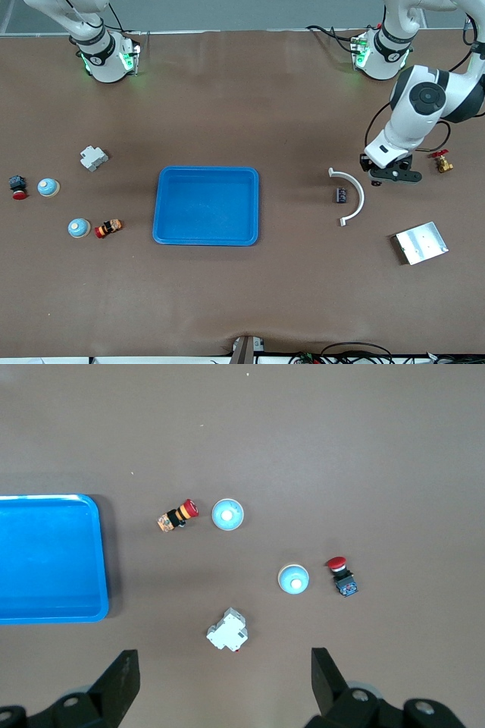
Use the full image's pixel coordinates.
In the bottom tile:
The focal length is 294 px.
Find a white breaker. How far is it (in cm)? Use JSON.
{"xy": [228, 630], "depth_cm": 60.6}
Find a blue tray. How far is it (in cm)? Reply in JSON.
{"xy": [99, 562], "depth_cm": 57.9}
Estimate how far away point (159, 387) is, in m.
0.550
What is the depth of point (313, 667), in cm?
14.5
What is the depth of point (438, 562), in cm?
61.6
